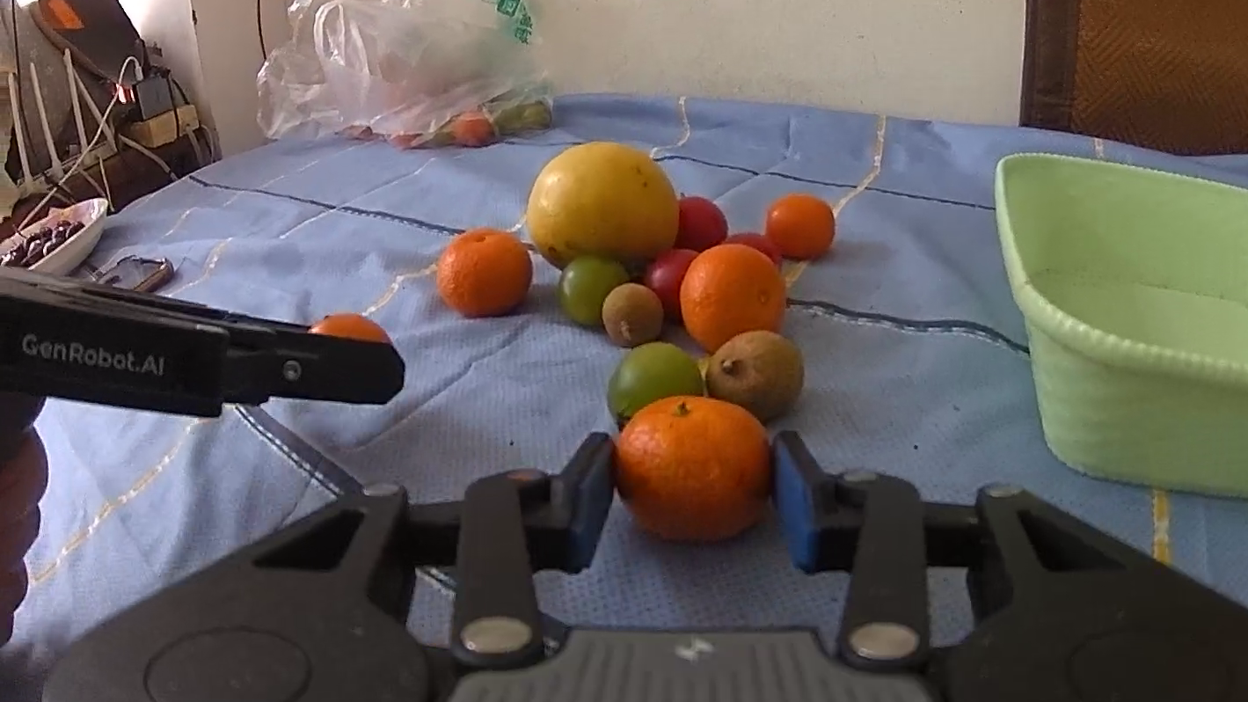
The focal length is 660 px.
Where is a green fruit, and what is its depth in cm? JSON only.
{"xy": [583, 286], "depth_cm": 24.9}
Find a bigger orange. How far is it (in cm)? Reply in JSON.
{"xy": [691, 457], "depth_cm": 13.0}
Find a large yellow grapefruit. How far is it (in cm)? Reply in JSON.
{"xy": [598, 198], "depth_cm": 25.5}
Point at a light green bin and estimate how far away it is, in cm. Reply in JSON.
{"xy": [1214, 341], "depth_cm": 21.1}
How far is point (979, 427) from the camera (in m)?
0.19
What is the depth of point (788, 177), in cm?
42.2
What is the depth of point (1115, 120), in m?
0.37
